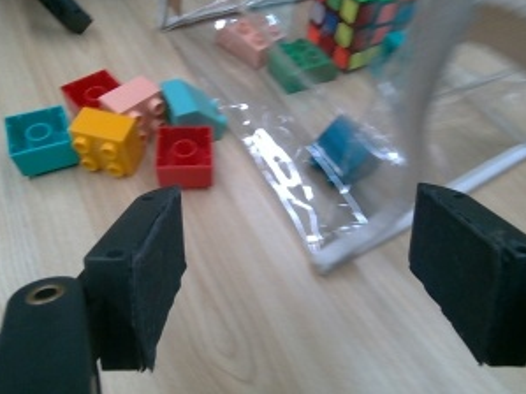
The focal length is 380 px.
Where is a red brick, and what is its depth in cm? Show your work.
Location: (185, 157)
Endpoints: (184, 127), (184, 189)
Size in the image = 189 - 127 = 62 px
True size ≈ 3.6 cm
Distance from the camera = focal length · true size / size in the image = 380 · 3.6 / 62 = 22.1 cm
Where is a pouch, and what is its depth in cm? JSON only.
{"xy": [423, 104], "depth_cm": 11.3}
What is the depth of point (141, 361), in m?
0.069
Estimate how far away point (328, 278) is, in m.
0.204
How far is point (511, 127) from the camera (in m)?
0.292
